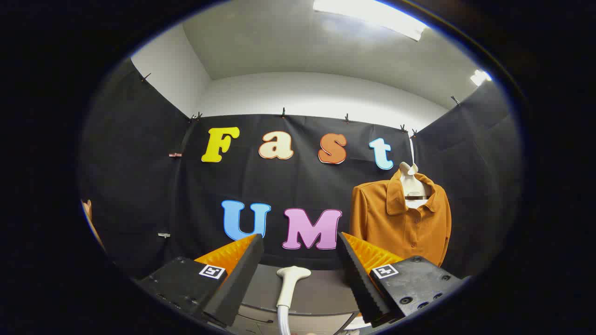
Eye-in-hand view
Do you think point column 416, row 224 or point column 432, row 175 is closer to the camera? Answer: point column 416, row 224
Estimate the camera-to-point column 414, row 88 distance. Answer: 51.0 in
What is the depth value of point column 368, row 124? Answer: 44.8 in
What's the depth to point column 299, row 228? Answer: 34.2 in
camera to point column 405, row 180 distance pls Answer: 16.9 in
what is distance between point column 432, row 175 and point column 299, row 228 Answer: 42.1 in
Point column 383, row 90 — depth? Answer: 53.3 in
